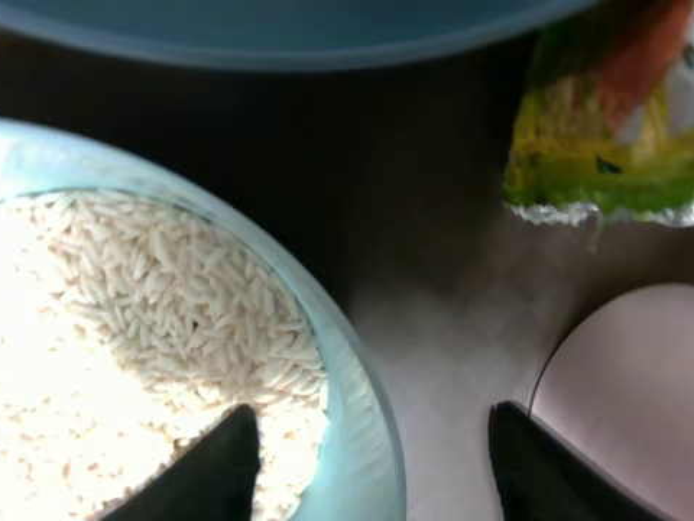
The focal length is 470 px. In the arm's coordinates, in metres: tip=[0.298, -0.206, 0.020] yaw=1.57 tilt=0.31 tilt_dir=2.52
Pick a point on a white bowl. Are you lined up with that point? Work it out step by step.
White bowl: at (349, 384)
Going straight down, the gripper lands at: (361, 398)
Offset right in the image ≈ -0.002 m
Offset up in the image ≈ 0.003 m
Image right, in the arm's axes = (cos(yaw), sin(yaw)) = (cos(1.57), sin(1.57)) = (0.001, 1.000)
Image up, in the arm's axes = (-sin(yaw), cos(yaw)) = (-1.000, 0.001)
Move = offset right × image right + offset up × image up = -0.002 × (0.001, 1.000) + 0.003 × (-1.000, 0.001) = (-0.003, -0.002) m
Target = tip + move = (0.298, -0.206) + (-0.003, -0.002) = (0.295, -0.208) m
Distance to move = √((-0.003)² + (-0.002)²) = 0.004 m
Lined up (within 0.02 m)? 0.004 < 0.02, so yes
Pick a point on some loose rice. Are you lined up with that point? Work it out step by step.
Loose rice: at (81, 333)
Going straight down, the gripper lands at: (361, 398)
Offset right in the image ≈ -0.057 m
Offset up in the image ≈ 0.018 m
Image right, in the arm's axes = (cos(yaw), sin(yaw)) = (cos(1.57), sin(1.57)) = (0.001, 1.000)
Image up, in the arm's axes = (-sin(yaw), cos(yaw)) = (-1.000, 0.001)
Move = offset right × image right + offset up × image up = -0.057 × (0.001, 1.000) + 0.018 × (-1.000, 0.001) = (-0.018, -0.057) m
Target = tip + move = (0.298, -0.206) + (-0.018, -0.057) = (0.280, -0.263) m
Distance to move = √((-0.018)² + (-0.057)²) = 0.060 m
Lined up (within 0.02 m)? 0.060 ≥ 0.02, so no
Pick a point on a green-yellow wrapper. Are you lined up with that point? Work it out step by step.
Green-yellow wrapper: at (632, 130)
Going straight down, the gripper lands at: (361, 398)
Offset right in the image ≈ 0.034 m
Offset up in the image ≈ 0.058 m
Image right, in the arm's axes = (cos(yaw), sin(yaw)) = (cos(1.57), sin(1.57)) = (0.001, 1.000)
Image up, in the arm's axes = (-sin(yaw), cos(yaw)) = (-1.000, 0.001)
Move = offset right × image right + offset up × image up = 0.034 × (0.001, 1.000) + 0.058 × (-1.000, 0.001) = (-0.058, 0.034) m
Target = tip + move = (0.298, -0.206) + (-0.058, 0.034) = (0.240, -0.172) m
Distance to move = √((-0.058)² + 0.034²) = 0.067 m
Lined up (within 0.02 m)? 0.067 ≥ 0.02, so no
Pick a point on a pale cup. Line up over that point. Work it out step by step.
Pale cup: at (691, 391)
Going straight down, the gripper lands at: (361, 398)
Offset right in the image ≈ 0.065 m
Offset up in the image ≈ 0.008 m
Image right, in the arm's axes = (cos(yaw), sin(yaw)) = (cos(1.57), sin(1.57)) = (0.001, 1.000)
Image up, in the arm's axes = (-sin(yaw), cos(yaw)) = (-1.000, 0.001)
Move = offset right × image right + offset up × image up = 0.065 × (0.001, 1.000) + 0.008 × (-1.000, 0.001) = (-0.008, 0.065) m
Target = tip + move = (0.298, -0.206) + (-0.008, 0.065) = (0.290, -0.141) m
Distance to move = √((-0.008)² + 0.065²) = 0.065 m
Lined up before moving (within 0.02 m)? 0.065 ≥ 0.02, so no
